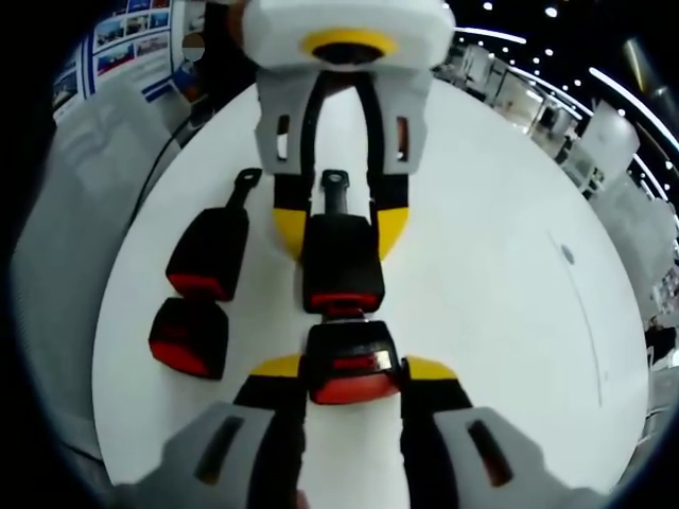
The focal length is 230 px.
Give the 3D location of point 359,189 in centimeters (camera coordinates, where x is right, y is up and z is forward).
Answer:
(1.4, 7.2, 22.6)

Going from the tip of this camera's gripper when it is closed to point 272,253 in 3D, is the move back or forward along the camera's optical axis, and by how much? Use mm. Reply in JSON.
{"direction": "forward", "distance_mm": 44}

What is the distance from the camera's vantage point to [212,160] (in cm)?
23.7

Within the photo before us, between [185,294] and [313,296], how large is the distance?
0.093 metres

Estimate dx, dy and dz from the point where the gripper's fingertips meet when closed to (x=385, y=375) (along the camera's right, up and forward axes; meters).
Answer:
(0.017, 0.001, -0.022)

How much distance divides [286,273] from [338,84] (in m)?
0.135

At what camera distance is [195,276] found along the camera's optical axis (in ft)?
0.382

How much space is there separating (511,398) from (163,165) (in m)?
0.496

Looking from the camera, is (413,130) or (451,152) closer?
(413,130)

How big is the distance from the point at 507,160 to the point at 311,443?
585 mm

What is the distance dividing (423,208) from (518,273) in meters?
0.130

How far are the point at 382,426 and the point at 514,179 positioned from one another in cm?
44.8

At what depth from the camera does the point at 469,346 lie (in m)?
0.144

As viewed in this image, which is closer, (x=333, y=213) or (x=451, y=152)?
(x=333, y=213)

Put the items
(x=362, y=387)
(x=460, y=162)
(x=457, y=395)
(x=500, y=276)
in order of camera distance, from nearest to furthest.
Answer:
(x=457, y=395) < (x=362, y=387) < (x=500, y=276) < (x=460, y=162)

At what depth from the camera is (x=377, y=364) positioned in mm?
106

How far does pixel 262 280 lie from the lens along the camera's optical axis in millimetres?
156

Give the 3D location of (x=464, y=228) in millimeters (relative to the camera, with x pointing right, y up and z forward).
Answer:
(126, 32, 215)

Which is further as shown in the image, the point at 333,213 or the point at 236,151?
the point at 236,151

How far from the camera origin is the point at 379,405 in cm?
11.7

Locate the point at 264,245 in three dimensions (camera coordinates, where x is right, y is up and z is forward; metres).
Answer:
(-0.065, 0.011, 0.173)

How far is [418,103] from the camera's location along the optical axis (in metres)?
0.094

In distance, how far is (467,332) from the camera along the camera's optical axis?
0.492ft

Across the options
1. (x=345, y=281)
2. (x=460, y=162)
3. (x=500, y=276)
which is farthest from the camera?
(x=460, y=162)

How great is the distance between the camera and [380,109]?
0.318ft

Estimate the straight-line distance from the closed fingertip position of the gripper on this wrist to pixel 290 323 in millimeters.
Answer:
48

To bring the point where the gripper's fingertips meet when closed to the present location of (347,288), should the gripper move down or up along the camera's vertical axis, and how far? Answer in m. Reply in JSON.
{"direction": "up", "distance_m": 0.044}
